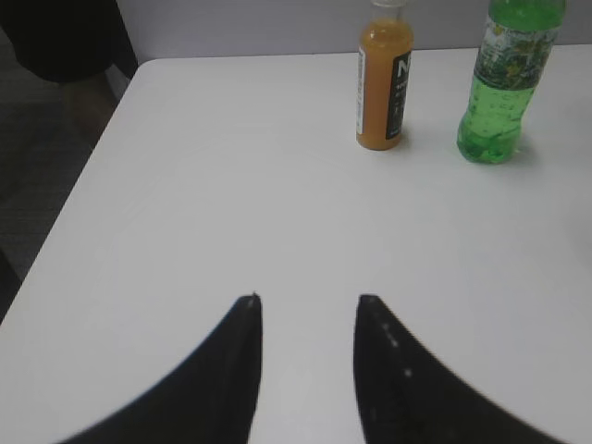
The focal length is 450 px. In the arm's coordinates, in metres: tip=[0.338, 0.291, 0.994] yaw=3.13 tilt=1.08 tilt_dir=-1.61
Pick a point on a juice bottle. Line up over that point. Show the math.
Juice bottle: pixel (387, 39)
Going straight down, the gripper lands: below the image
Error right in the image ≈ 0.081 m
Error up in the image ≈ 0.336 m
Image right, in the arm's axes = (cos(yaw), sin(yaw)) = (cos(3.13), sin(3.13)) = (-1.000, 0.012)
Image up, in the arm's axes = (-sin(yaw), cos(yaw)) = (-0.012, -1.000)
Move = error right × image right + error up × image up = 0.081 × (-1.000, 0.012) + 0.336 × (-0.012, -1.000) = (-0.085, -0.335) m
Goal = tip + move = (0.338, 0.291) + (-0.085, -0.335) = (0.253, -0.044) m
Length of the move = √((-0.085)² + (-0.335)²) = 0.346 m
Lined up before the move (within 0.02 m)? 0.346 ≥ 0.02, so no
